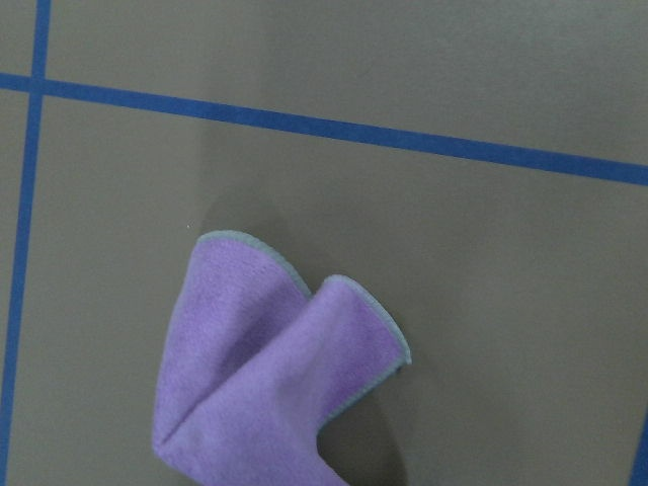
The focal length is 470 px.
Operator: I'd like to know the distance between the spot at pixel (4,119) and the spot at pixel (550,351).
A) 220 mm
B) 133 mm
C) 602 mm
D) 364 mm
Robot: D)
Operator: I'd like to know the distance between the spot at pixel (457,111) and the spot at pixel (65,53).
A) 167 mm
B) 243 mm
Robot: B)
Operator: I'd like to know the distance between the spot at pixel (477,246) and the spot at pixel (26,385).
A) 312 mm
B) 551 mm
C) 177 mm
Robot: A)
Operator: Give me the depth of the spot at pixel (457,111).
A) 441 mm
B) 251 mm
Robot: B)
Operator: The spot at pixel (477,246) or the spot at pixel (4,119): which one is nearer the camera?
A) the spot at pixel (4,119)
B) the spot at pixel (477,246)
Robot: B)
